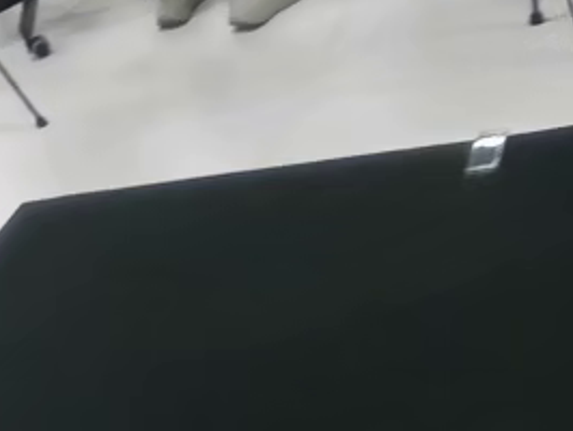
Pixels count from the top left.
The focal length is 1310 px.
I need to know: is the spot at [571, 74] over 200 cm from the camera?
yes
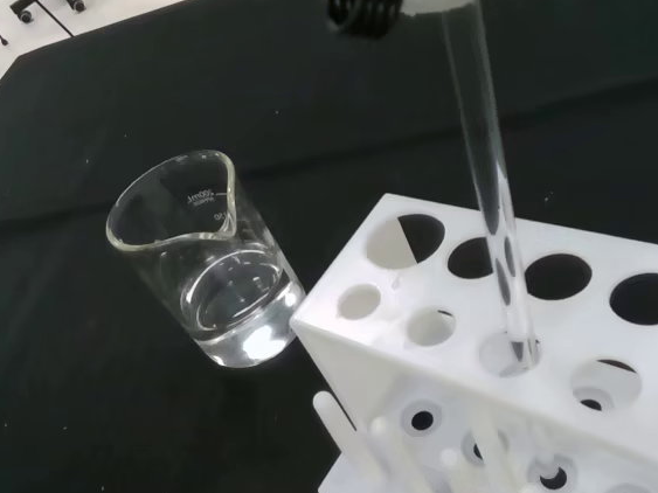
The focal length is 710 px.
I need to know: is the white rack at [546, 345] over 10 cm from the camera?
yes
